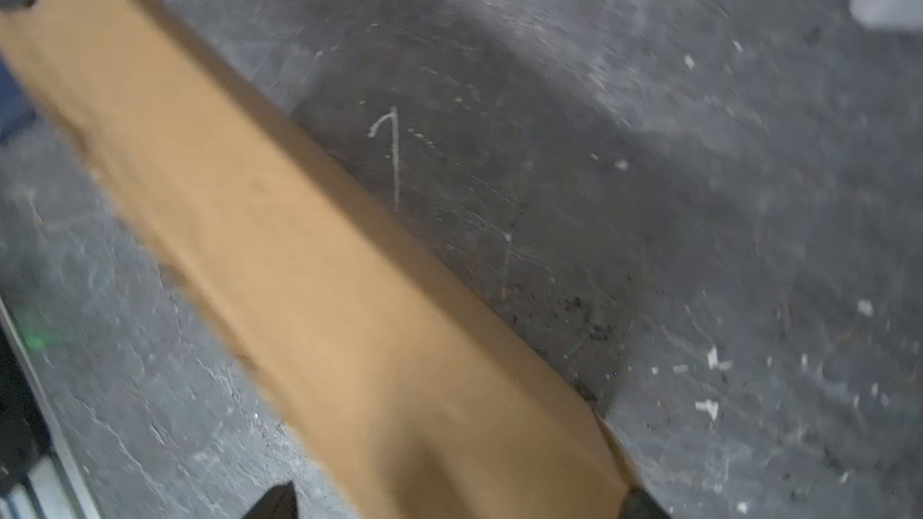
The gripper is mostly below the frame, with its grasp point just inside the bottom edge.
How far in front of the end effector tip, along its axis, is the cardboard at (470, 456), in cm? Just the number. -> 1.4
